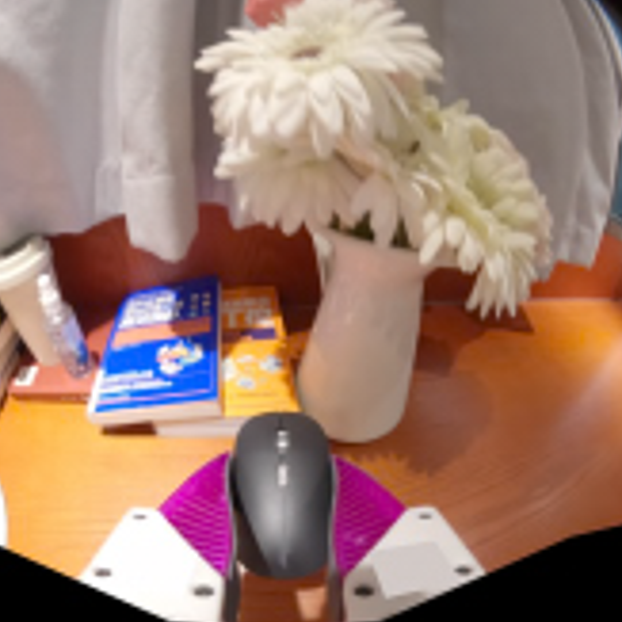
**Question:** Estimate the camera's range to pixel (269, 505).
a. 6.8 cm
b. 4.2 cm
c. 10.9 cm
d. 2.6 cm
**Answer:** c

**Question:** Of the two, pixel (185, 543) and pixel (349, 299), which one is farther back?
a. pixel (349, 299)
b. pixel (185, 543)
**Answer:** a

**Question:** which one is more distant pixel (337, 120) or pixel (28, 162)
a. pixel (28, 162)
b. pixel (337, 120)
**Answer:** a

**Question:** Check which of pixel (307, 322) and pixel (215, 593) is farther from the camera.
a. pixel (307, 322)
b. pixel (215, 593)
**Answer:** a

